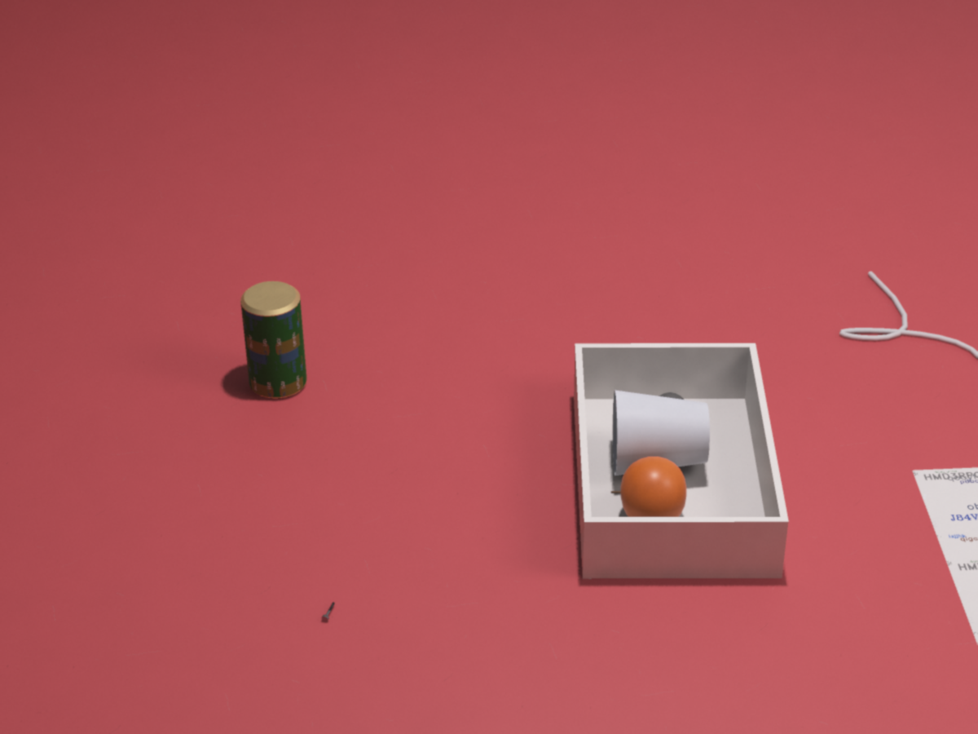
Question: How far back from the lens is the can located at (274, 339)?
Answer: It's roughly 2.1 m from the lens.

Question: Say the depth of pixel (285, 161).
Answer: That's 2.5 m.

Question: Which is further into the scene, the cup located at (658, 430) or pixel (426, 256)?
Answer: Probably pixel (426, 256).

Question: How distant is pixel (654, 421) from the can located at (274, 339)?
Answer: Roughly 0.4 m in a straight line.

Question: how far away is pixel (605, 423) from the camera in this shot
Answer: Approximately 2.1 m.

Question: What's the depth of pixel (702, 450) in this frame?
Answer: Roughly 2.0 m from the viewpoint.

Question: How far is pixel (654, 421) from where the picture was taken?
Answer: Roughly 1.9 m.

Question: Tell me the distance from the viewpoint to pixel (775, 425).
Answer: 2.1 m or so.

